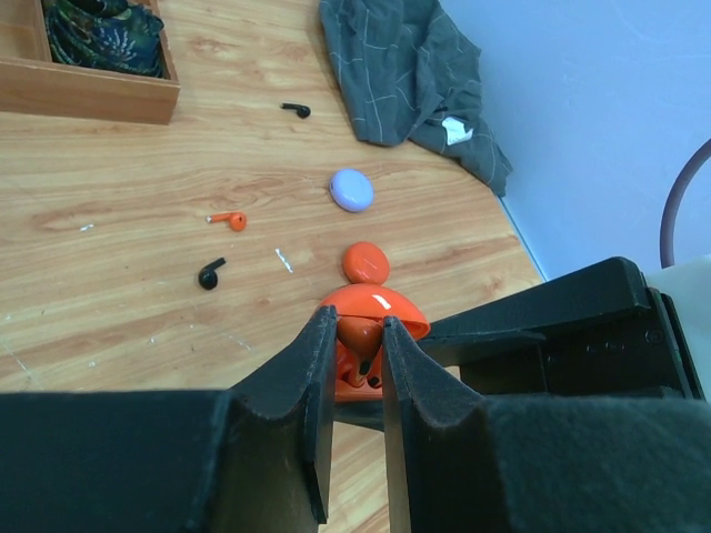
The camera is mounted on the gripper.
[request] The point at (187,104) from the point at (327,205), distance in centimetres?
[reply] 16.6 cm
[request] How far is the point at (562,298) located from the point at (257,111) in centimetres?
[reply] 39.4 cm
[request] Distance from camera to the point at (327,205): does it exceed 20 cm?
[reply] yes
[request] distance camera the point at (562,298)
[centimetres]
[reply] 16.7 cm
